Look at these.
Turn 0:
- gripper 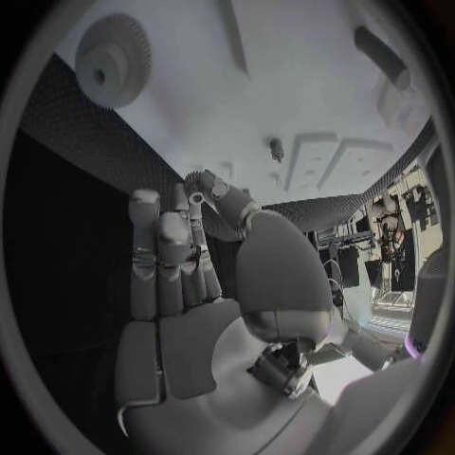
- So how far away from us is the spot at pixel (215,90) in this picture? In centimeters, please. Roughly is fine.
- 8 cm, roughly.
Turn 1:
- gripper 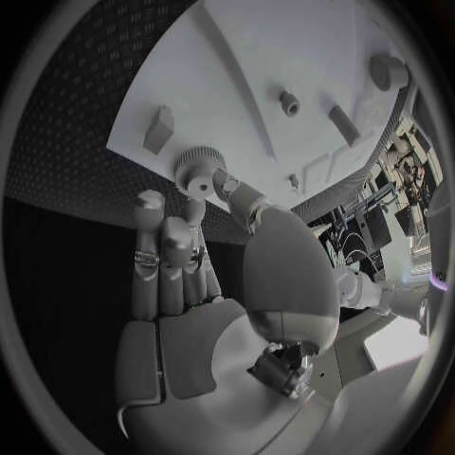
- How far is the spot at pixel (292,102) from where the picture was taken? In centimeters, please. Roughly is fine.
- Roughly 7 cm.
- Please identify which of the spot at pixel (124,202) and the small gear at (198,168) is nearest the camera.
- The nearer one is the small gear at (198,168).
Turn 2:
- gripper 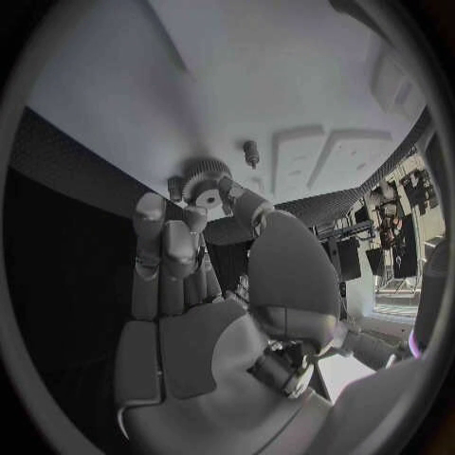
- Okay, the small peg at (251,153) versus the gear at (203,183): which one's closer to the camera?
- That's the small peg.
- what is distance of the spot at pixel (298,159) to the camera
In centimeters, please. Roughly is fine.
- 12 cm from the camera.
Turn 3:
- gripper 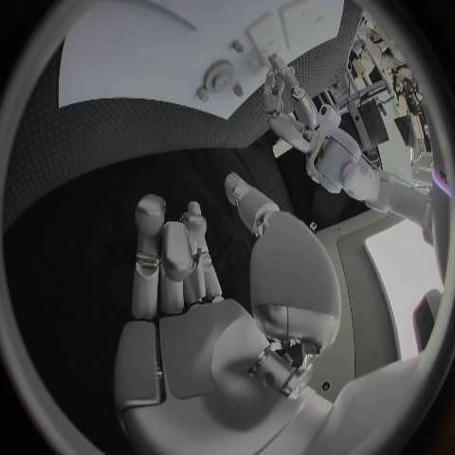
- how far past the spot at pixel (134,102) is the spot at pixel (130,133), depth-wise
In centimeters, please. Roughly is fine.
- I'd say 4 cm.
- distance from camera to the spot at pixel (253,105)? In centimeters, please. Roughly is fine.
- About 34 cm from the camera.
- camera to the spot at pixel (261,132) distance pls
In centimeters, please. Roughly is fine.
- It's 62 cm away.
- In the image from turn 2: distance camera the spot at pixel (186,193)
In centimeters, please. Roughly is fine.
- The depth is 14 cm.
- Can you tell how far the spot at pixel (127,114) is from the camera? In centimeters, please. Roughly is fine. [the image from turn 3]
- 14 cm.
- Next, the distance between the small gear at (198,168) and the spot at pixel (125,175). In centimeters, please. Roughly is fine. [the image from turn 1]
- Around 9 cm.
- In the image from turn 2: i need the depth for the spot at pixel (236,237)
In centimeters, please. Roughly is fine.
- Around 57 cm.
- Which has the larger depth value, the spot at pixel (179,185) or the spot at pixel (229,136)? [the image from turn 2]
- The spot at pixel (179,185) is farther.
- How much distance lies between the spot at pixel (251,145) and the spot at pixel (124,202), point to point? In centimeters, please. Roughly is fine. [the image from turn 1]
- approx 17 cm
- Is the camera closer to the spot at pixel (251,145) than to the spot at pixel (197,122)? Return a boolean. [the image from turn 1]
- False
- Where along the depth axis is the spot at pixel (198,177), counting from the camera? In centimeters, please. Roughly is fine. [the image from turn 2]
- 12 cm, roughly.
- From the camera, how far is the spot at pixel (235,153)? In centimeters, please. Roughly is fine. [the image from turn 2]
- Approximately 12 cm.
